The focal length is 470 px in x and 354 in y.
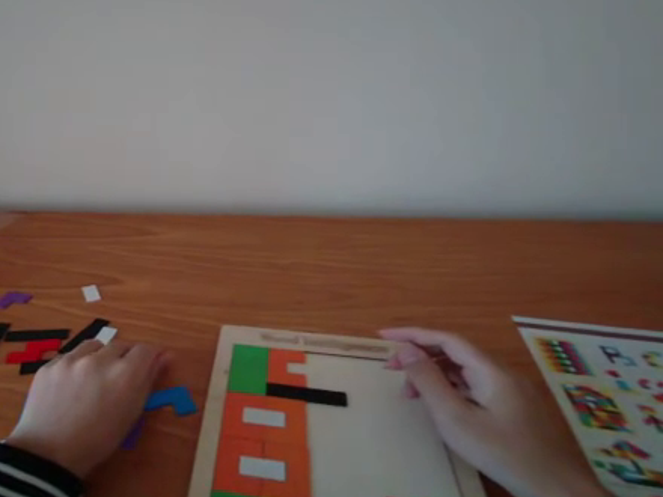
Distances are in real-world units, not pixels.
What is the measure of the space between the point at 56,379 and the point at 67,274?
0.758ft

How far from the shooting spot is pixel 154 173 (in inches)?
33.44

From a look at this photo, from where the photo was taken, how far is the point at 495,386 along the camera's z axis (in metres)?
0.344

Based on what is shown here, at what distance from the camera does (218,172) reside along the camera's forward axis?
0.946 metres

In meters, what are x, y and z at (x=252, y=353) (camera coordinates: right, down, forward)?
(-0.068, 0.119, 0.404)

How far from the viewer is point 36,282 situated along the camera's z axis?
1.436 ft

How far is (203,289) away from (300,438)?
204mm

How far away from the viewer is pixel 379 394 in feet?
1.296

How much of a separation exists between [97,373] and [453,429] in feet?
0.738

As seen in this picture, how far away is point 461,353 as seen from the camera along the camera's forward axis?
36.6 centimetres

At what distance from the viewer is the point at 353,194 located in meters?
1.148

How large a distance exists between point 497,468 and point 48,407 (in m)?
0.269

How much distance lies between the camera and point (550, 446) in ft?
1.081

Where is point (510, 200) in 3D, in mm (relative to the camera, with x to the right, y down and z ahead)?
(391, -155, 1335)

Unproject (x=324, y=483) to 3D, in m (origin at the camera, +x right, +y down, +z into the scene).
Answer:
(-0.008, 0.198, 0.321)

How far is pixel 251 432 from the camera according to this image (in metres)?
0.337
